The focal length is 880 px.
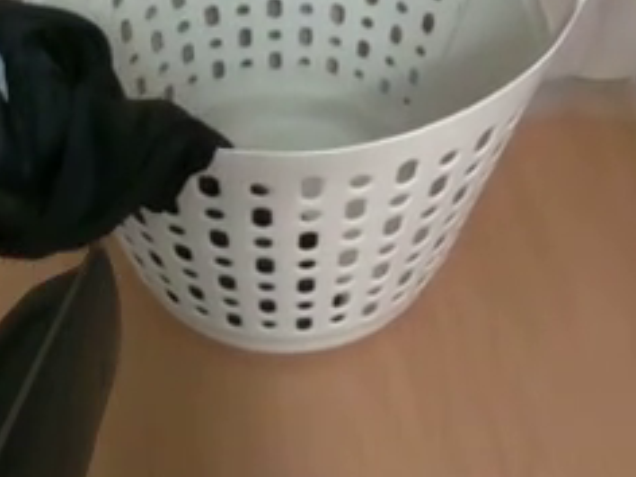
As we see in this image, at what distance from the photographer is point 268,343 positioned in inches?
31.44

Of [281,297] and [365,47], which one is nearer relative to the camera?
[281,297]

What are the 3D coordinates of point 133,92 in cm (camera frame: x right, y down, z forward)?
(-17.7, -13.9, 87.4)

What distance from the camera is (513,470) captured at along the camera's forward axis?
2.568 feet

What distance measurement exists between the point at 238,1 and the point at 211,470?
45.4cm

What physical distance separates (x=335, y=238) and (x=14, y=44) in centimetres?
24.9

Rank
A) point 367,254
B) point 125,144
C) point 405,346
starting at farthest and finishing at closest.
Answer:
point 405,346
point 367,254
point 125,144

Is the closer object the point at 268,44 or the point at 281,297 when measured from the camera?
the point at 281,297

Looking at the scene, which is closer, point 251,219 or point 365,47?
point 251,219

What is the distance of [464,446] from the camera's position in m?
0.796

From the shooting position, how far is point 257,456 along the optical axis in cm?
78.0

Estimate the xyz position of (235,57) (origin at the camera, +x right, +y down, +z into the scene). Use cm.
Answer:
(-8.3, -18.5, 93.4)

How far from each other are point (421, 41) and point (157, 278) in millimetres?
354

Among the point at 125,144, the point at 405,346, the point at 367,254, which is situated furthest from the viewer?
the point at 405,346

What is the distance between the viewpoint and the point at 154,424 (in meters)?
0.795

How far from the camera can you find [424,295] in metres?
0.890

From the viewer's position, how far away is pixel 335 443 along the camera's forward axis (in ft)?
2.598

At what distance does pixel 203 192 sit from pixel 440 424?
351 mm

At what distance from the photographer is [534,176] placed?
100.2 centimetres

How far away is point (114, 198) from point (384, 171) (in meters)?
0.176

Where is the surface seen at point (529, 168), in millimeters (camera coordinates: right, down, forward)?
(245, -80, 1008)

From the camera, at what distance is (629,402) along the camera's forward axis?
0.830 metres

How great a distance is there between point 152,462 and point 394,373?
24.2 centimetres
